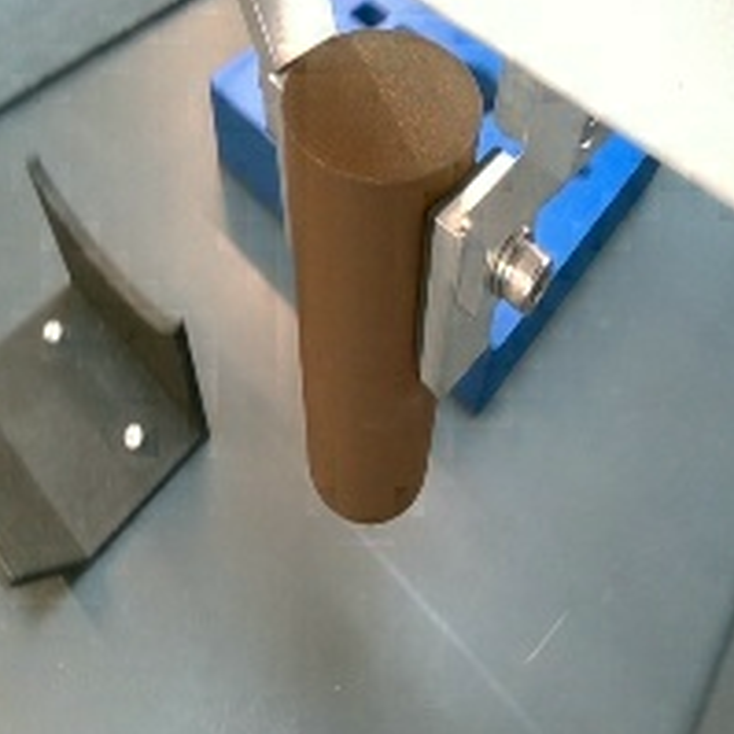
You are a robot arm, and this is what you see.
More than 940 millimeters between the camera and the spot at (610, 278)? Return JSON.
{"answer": false}
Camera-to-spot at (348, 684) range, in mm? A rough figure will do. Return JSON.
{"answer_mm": 262}
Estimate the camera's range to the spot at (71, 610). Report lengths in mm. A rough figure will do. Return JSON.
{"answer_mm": 268}
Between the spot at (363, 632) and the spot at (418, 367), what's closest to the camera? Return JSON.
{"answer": "spot at (418, 367)"}
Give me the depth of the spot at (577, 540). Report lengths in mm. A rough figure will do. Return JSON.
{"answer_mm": 302}
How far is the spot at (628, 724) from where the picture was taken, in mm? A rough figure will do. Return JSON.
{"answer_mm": 263}
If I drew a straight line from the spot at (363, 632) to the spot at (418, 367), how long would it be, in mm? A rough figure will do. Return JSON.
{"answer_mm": 163}
